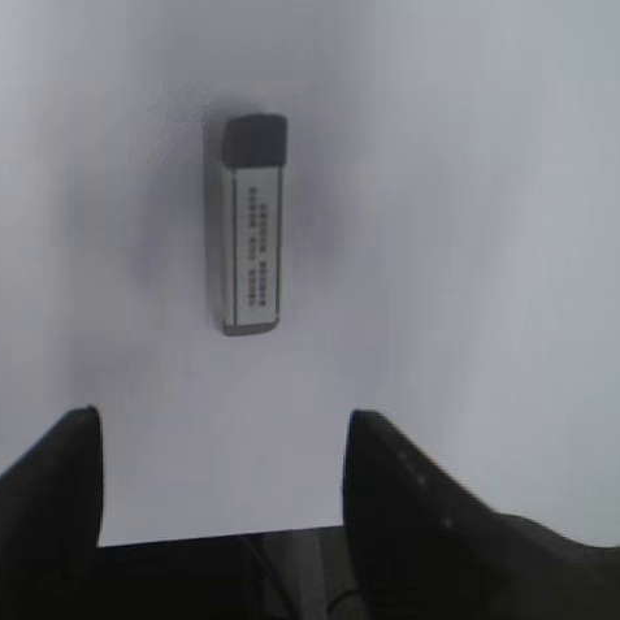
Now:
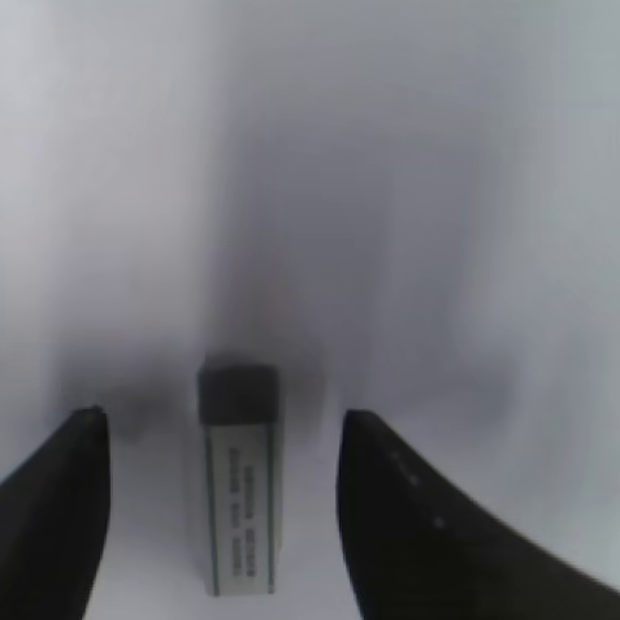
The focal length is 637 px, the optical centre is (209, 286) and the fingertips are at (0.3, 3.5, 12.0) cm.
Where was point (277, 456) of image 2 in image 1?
[284, 199]
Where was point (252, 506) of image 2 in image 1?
[266, 240]
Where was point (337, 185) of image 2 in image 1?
out of view
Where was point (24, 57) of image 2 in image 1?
out of view
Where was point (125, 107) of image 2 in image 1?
out of view
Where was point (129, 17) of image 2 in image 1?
out of view
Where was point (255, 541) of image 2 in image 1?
[266, 273]
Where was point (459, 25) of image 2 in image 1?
out of view
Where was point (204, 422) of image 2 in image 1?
[229, 165]
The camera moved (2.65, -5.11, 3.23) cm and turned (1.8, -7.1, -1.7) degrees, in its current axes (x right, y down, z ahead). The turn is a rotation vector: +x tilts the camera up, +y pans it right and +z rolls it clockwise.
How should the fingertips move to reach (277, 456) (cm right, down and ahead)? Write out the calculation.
Same point in image 1: (284, 199)
Lens distortion: small
Corrected for the turn = (284, 199) rotated by (-1.8, 7.1, 1.7) degrees = (368, 221)
Shift in y = 221 - 456 = -235 px
Pixels from centre = 221 - 286 = -65 px
Depth = (focal length * move down - pixels from centre * move ahead) / shift = (637 * (-5.11) - (-65) * 3.23) / (-235) = (-3255.07 - (-209.95)) / (-235) = -3045.12 / (-235) = 13.0 cm
Right of the camera = (x - centre x) * depth / focal length = (277 - 209) * 13.0 / 637 = 1.4 cm
Down from the camera = (y - centre y) * depth / focal length = (456 - 286) * 13.0 / 637 = 3.5 cm
From the fingertips = (right, down, depth) - fingertips = (1.4, 3.5, 13.0) - (0.3, 3.5, 12.0) = (1.1, 0.0, 1.0) cm
If I closed now, would that point be between the fingertips? maybe
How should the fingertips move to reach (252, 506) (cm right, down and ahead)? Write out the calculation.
Same point in image 1: (266, 240)
Lens distortion: small
Corrected for the turn = (266, 240) rotated by (-1.8, 7.1, 1.7) degrees = (348, 262)
Shift in y = 262 - 506 = -244 px
Pixels from centre = 262 - 286 = -24 px
Depth = (focal length * move down - pixels from centre * move ahead) / shift = (637 * (-5.11) - (-24) * 3.23) / (-244) = (-3255.07 - (-77.52)) / (-244) = -3177.55 / (-244) = 13.0 cm
Right of the camera = (x - centre x) * depth / focal length = (252 - 209) * 13.0 / 637 = 0.9 cm
Down from the camera = (y - centre y) * depth / focal length = (506 - 286) * 13.0 / 637 = 4.5 cm
From the fingertips = (right, down, depth) - fingertips = (0.9, 4.5, 13.0) - (0.3, 3.5, 12.0) = (0.6, 1.0, 1.0) cm
If I closed now, would that point be between the fingertips? maybe
